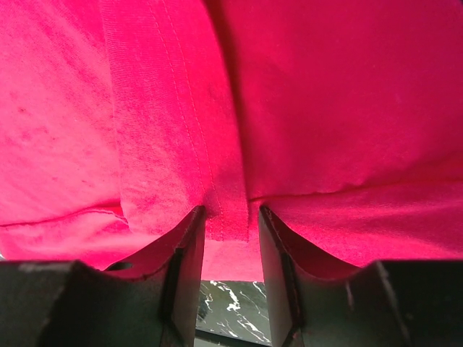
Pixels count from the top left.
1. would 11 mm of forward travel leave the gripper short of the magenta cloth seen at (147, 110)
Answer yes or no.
yes
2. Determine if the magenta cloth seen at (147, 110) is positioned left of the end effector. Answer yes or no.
yes
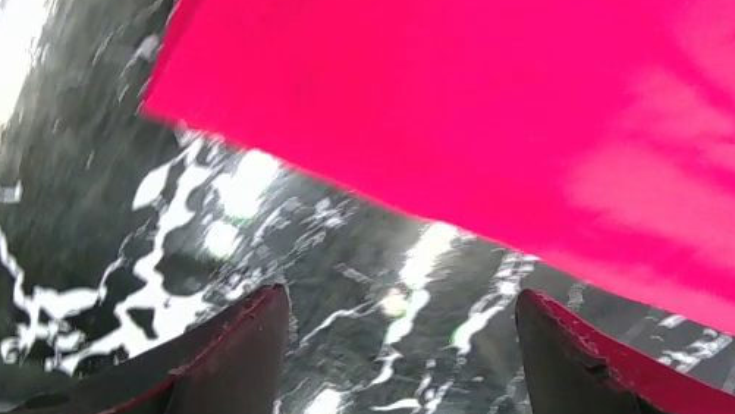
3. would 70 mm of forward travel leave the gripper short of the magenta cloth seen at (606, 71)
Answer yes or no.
yes
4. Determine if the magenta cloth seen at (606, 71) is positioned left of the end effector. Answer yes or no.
no
